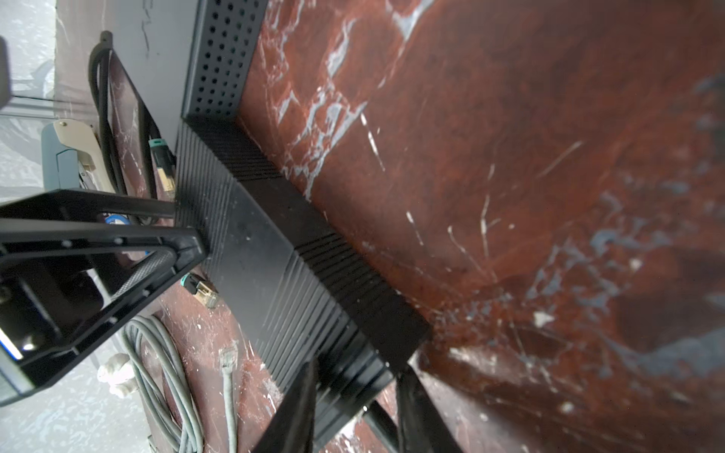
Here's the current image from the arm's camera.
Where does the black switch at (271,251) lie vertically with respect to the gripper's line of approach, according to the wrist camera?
up by 35 millimetres
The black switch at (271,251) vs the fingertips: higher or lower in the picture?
higher
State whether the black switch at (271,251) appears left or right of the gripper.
left
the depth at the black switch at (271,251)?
about 101 millimetres
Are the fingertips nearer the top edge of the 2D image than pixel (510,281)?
no
